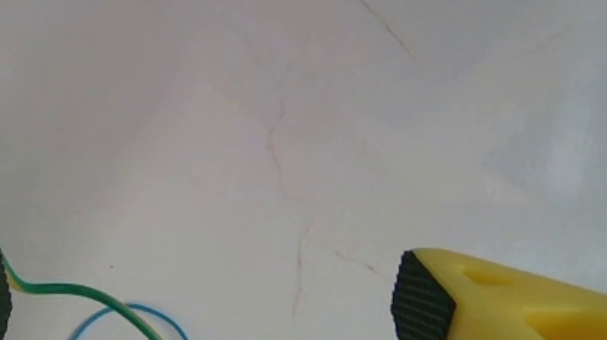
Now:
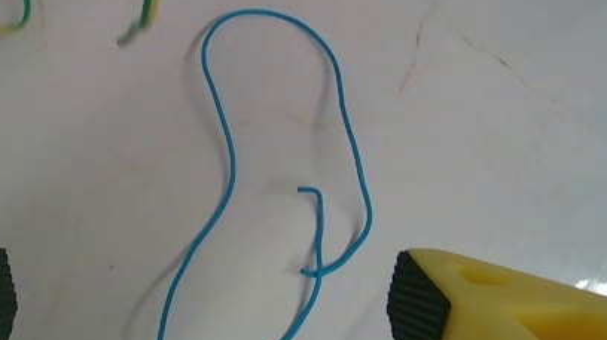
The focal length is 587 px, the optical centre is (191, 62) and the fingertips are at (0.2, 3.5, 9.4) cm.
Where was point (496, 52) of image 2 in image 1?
[364, 260]
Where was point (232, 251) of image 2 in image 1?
out of view
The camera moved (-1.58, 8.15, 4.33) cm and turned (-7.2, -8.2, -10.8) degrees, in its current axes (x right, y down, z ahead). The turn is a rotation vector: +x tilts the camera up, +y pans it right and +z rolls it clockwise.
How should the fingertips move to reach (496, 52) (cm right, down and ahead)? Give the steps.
Same point in image 1: (364, 260)
Lens distortion: small
Without the rotation = (364, 260) rotated by (7.2, 8.2, 10.8) degrees = (416, 225)
Disparity in y = 225 − 52 = 173 px
Pixels from centre = 225 − 62 = 163 px
Depth = (focal length × move down − pixels from centre × move ahead) ÷ disparity = (587 × 8.15 − 163 × 4.33) ÷ 173 = (4784.05 − 705.79) ÷ 173 = 4078.26 ÷ 173 = 23.6 cm
Right of the camera = (x − centre x) × depth ÷ focal length = (496 − 191) × 23.6 ÷ 587 = 12.3 cm
Down from the camera = (y − centre y) × depth ÷ focal length = (52 − 62) × 23.6 ÷ 587 = -0.4 cm
Offset = (right, down, depth) − fingertips = (12.3, -0.4, 23.6) − (0.2, 3.5, 9.4) = (12.1, -3.9, 14.2) cm
If I closed now, would that point be between the fingertips? no
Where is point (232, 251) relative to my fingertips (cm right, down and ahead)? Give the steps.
Same point in image 1: out of view, so can't triangulate
Depth by eye ≈ 20.5 cm
Right of the camera = (x − centre x) × depth ÷ focal length = (232 − 191) × 20.5 ÷ 587 = 1.4 cm
Down from the camera = (y − centre y) × depth ÷ focal length = (251 − 62) × 20.5 ÷ 587 = 6.6 cm
Offset = (right, down, depth) − fingertips = (1.4, 6.6, 20.5) − (0.2, 3.5, 9.4) = (1.2, 3.1, 11.1) cm
If I closed now, would that point be between the fingertips? no
